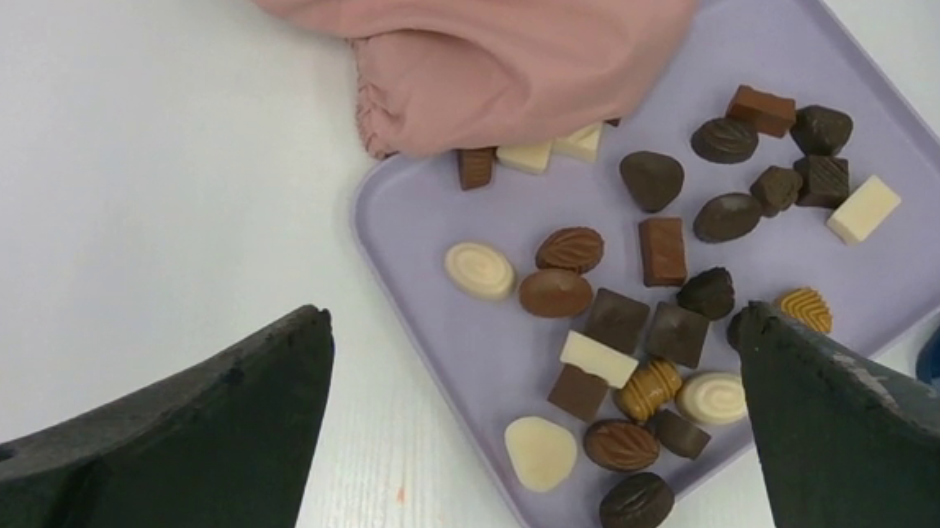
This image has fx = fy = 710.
Distance of the lilac tray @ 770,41 from the gripper fingertips? Roughly is fine.
Answer: 33 cm
Do I correct left or right to get aligned with the chocolate @ 650,169?
Answer: right
